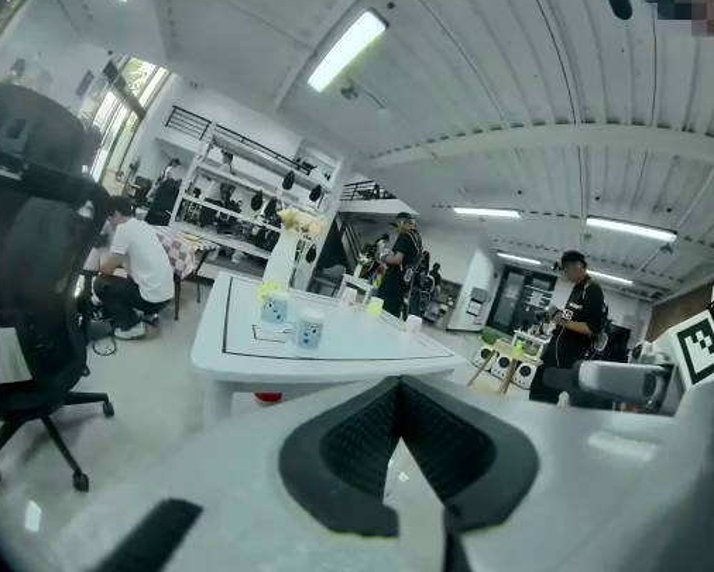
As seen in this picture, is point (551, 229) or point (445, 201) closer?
point (551, 229)

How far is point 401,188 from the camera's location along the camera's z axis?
14.249ft

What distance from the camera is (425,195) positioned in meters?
4.396

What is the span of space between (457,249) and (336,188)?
339.1 cm

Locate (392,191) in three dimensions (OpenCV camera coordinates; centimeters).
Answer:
(74.0, -205.7, 431.2)

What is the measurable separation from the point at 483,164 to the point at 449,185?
1085 millimetres

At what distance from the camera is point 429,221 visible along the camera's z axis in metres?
5.567

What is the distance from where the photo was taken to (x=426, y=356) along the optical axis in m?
0.641

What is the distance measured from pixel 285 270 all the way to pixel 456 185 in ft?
12.302

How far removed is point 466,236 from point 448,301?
1764mm

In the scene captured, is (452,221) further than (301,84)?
Yes

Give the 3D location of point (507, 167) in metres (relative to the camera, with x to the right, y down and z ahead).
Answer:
(1.997, -1.625, 2.197)

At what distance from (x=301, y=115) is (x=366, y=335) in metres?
3.822

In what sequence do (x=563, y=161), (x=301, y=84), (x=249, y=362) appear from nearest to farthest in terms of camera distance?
(x=249, y=362), (x=563, y=161), (x=301, y=84)

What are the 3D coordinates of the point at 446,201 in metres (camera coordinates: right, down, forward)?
(1.944, -1.885, 4.211)

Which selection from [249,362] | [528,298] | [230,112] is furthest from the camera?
[230,112]

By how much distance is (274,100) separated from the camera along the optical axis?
8.008 ft

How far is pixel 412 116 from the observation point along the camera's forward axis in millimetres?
2131

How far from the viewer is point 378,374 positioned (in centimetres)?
46.2

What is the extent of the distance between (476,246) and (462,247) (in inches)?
14.43

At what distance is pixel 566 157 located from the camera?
142.2 cm

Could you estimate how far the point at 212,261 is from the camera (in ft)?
10.108

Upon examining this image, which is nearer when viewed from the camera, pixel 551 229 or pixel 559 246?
pixel 551 229
